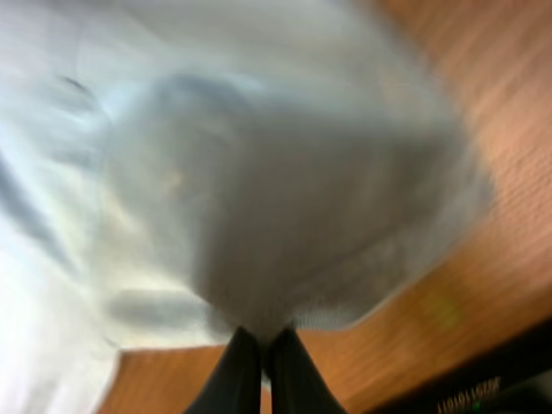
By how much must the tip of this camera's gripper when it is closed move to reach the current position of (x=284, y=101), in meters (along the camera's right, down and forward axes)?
(0.007, -0.077, 0.058)

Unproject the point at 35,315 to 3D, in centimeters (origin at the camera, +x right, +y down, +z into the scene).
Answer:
(-17.2, 7.8, 25.9)

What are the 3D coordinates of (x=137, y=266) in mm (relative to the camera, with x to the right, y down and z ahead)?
(-81, 34, 214)

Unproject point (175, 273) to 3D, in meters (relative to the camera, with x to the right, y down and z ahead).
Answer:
(-0.058, 0.038, 0.214)

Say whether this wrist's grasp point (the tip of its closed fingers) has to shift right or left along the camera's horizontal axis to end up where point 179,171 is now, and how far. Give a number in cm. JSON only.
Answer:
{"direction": "left", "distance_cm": 4.3}

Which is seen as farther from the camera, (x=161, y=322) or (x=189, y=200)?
(x=161, y=322)

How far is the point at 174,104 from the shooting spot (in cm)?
15.8

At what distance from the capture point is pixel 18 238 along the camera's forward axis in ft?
0.707

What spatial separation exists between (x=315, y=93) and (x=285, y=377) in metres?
0.115

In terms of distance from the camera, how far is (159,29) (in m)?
0.139

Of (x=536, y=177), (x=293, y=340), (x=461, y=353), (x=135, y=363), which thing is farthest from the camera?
(x=135, y=363)

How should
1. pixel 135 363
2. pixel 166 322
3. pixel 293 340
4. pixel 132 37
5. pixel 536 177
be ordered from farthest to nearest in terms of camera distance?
pixel 135 363 → pixel 166 322 → pixel 536 177 → pixel 132 37 → pixel 293 340

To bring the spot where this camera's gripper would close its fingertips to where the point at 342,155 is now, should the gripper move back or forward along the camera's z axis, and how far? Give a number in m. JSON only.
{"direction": "forward", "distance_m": 0.070}

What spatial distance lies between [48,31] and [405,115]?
14.7 cm

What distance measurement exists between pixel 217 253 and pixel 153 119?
0.078 metres

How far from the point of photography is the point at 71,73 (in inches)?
6.07

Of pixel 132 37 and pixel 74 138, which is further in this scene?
pixel 74 138

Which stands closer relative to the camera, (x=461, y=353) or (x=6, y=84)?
(x=6, y=84)

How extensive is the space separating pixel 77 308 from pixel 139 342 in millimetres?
49

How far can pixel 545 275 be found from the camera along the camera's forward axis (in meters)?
0.194

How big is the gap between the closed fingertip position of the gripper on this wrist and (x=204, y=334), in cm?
17.0

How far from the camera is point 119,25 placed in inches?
5.51

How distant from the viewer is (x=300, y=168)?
0.557 ft

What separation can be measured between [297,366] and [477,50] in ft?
0.431

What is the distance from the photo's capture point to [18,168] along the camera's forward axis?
185mm

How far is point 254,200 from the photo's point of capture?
18.2cm

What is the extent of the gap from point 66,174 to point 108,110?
1.80 inches
